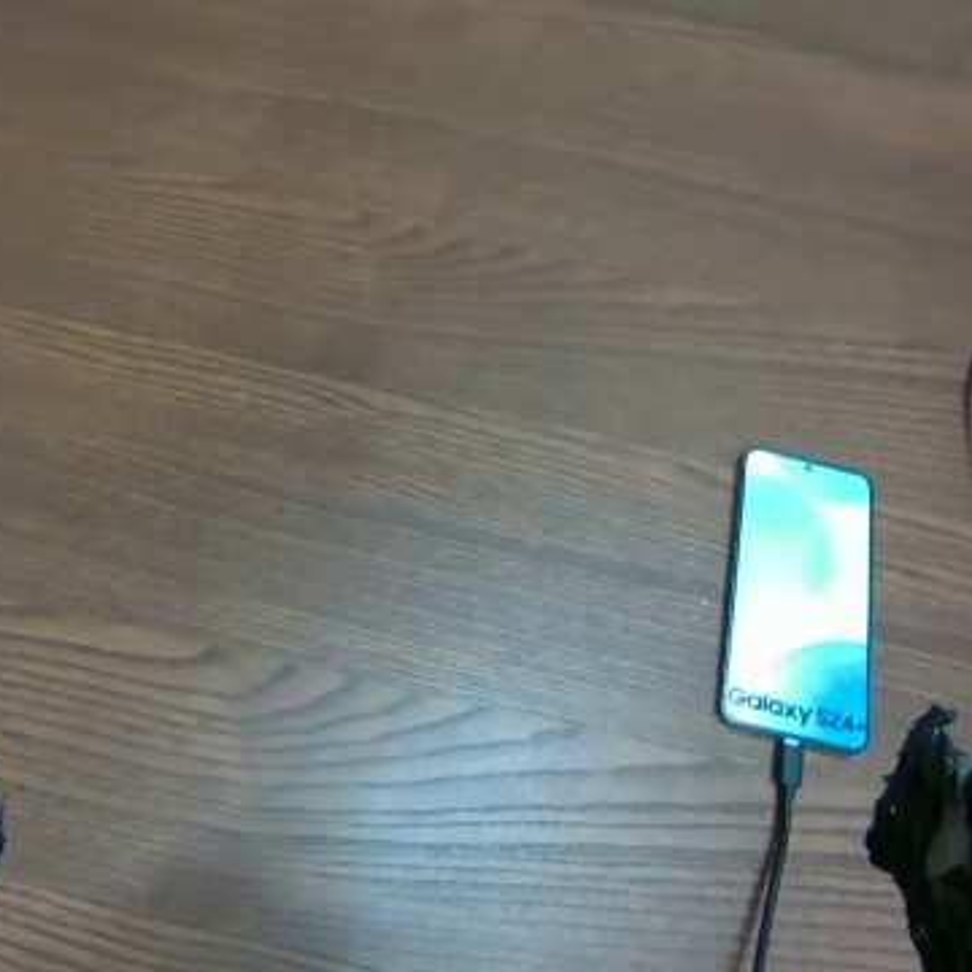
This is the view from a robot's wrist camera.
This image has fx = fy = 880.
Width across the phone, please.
7.6cm.
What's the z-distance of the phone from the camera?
44.5cm.
